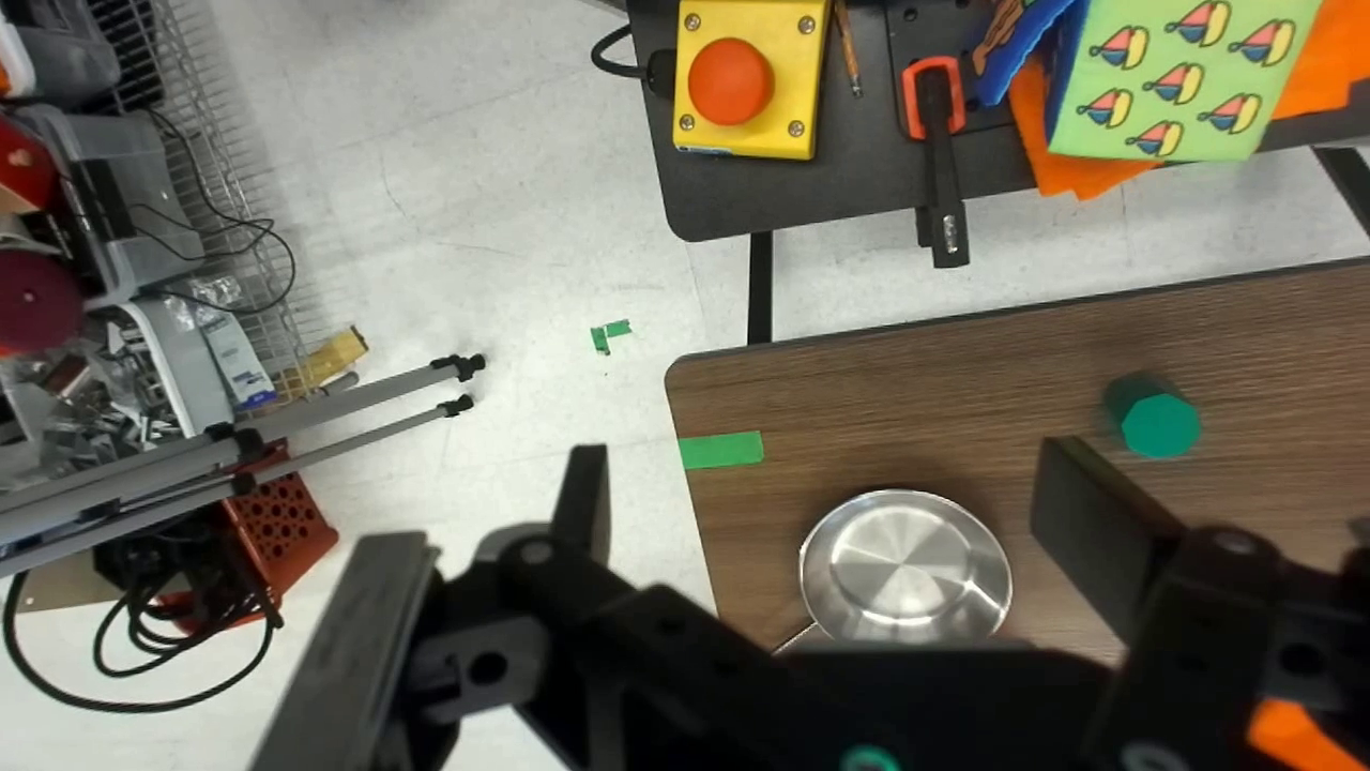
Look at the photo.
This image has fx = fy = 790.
what depth is the green block seen at (x=1153, y=413) at
In cm, please. Reply in plain English. Answer: From where the picture was taken, the green block seen at (x=1153, y=413) is about 45.2cm away.
real length of the green block seen at (x=1153, y=413)? In cm, please. Reply in plain English. Answer: The object referred to as the green block seen at (x=1153, y=413) is roughly 5.5cm long.
